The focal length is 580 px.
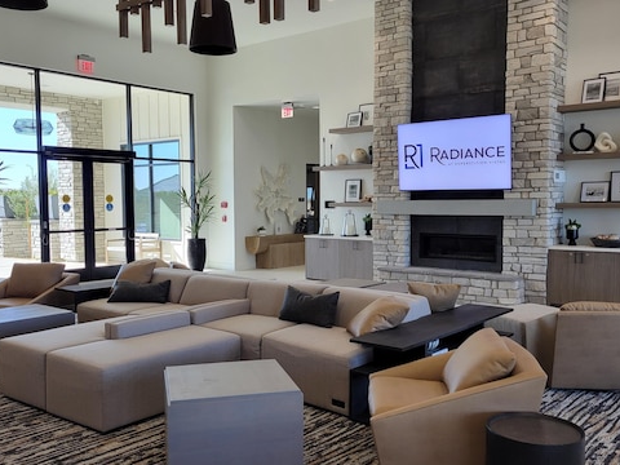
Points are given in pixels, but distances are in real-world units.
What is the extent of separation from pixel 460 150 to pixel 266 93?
4473mm

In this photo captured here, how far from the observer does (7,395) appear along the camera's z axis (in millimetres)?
4207

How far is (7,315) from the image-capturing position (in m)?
5.04

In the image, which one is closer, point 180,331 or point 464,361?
point 464,361

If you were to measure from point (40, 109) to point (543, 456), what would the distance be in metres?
9.00

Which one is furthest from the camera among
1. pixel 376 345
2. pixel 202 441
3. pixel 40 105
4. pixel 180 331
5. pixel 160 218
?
pixel 160 218

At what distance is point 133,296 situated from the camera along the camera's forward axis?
19.1ft

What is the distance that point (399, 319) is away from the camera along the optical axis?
13.4 ft

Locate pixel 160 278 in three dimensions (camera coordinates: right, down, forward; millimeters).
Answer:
(-1564, 481, 6112)

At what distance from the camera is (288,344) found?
4.11 m

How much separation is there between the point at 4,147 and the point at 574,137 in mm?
8049

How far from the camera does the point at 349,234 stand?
9.65 m

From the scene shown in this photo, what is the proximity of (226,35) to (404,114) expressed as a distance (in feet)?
12.1

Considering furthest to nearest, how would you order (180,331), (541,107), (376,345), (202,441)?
(541,107) → (180,331) → (376,345) → (202,441)

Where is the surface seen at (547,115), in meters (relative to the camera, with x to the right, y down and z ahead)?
(2.91, -1.43, 7.10)

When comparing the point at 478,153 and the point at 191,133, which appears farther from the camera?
the point at 191,133

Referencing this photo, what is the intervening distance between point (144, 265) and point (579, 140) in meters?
5.56

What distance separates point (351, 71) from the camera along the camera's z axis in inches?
378

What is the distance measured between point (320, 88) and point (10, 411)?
24.5 ft

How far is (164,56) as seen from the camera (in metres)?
10.9

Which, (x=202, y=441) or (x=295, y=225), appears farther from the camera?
(x=295, y=225)

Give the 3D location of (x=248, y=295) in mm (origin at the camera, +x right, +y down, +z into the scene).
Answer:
(-562, 574, 5329)

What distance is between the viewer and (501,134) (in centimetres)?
732
